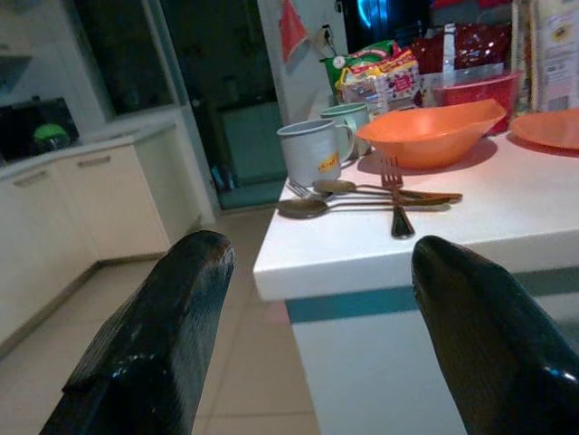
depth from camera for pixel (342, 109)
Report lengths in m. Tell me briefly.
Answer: 0.613 m from the camera.
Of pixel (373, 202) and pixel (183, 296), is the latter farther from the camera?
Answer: Nope
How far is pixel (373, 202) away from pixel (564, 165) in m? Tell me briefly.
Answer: Around 0.207 m, point to point.
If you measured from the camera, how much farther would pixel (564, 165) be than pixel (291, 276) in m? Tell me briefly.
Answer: 0.076 m, approximately.
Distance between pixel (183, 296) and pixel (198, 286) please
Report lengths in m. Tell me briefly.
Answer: Around 0.006 m, point to point.
